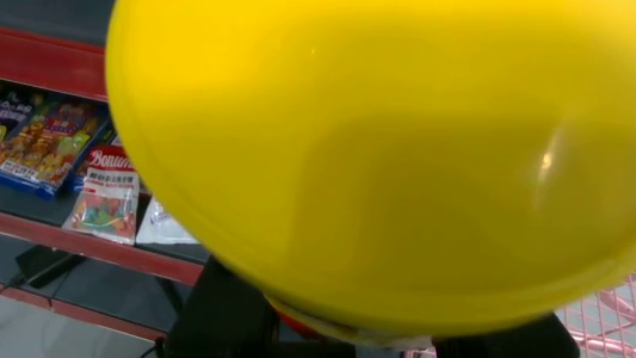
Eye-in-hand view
camera distance difference pixel (118,289) vs pixel (31,42) (cm) ... 70.6
pixel (96,325) distance from viewpoint (cm) ... 102.2
direct distance pixel (96,325)–pixel (0,121) (cm) ... 56.3
farther of pixel (10,183) and pixel (4,343) ... pixel (4,343)
estimated depth of pixel (0,121) (cm) ... 76.2
pixel (44,297) depth estimate (cm) ... 99.0
